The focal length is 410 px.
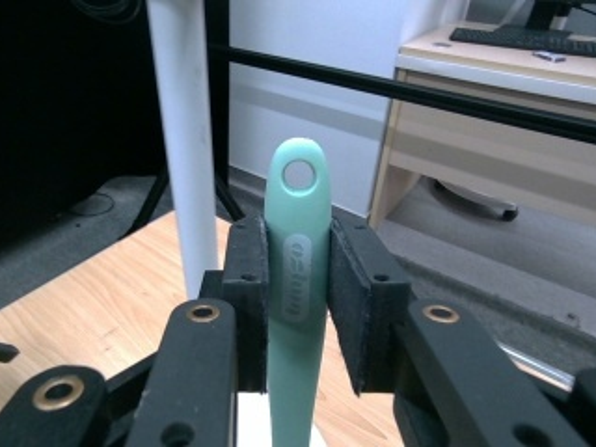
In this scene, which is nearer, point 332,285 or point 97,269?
point 332,285

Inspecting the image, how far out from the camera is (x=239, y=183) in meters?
2.028

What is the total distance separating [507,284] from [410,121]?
0.722m

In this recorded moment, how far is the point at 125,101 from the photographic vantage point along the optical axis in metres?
1.663

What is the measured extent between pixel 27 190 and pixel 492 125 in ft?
5.435

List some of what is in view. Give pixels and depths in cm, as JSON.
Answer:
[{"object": "keyboard", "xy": [520, 38], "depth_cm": 141.4}, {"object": "mint-green spatula", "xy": [297, 280], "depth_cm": 10.7}]

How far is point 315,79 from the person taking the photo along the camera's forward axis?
1.173 metres

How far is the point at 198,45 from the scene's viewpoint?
0.144 m

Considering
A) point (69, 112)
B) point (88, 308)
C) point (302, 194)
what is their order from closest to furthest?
point (302, 194) < point (88, 308) < point (69, 112)

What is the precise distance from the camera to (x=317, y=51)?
1.469 metres

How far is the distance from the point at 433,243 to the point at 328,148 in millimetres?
607

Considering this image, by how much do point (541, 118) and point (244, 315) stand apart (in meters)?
1.049

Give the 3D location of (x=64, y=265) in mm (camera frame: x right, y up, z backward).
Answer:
(-911, -163, -1497)

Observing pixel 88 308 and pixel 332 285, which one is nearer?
pixel 332 285

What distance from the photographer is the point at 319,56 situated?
1477 mm

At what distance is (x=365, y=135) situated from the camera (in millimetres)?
1539

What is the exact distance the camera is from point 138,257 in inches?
24.41

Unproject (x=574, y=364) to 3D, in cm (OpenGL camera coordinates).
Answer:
(85.4, -43.7, -133.2)
